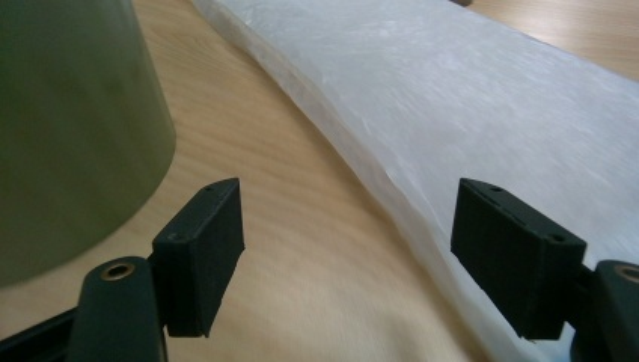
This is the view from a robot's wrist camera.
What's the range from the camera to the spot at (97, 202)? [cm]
It's roughly 15.6 centimeters from the lens.
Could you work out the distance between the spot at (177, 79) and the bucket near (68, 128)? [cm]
That's roughly 14.9 centimeters.
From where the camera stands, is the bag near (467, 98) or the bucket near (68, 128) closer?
The bucket, by the look of it.
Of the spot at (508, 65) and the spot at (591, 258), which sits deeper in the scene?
The spot at (508, 65), I'd say.
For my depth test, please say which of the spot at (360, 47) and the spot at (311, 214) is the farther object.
It's the spot at (360, 47).
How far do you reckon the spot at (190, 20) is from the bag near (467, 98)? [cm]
Around 28.0 centimeters.
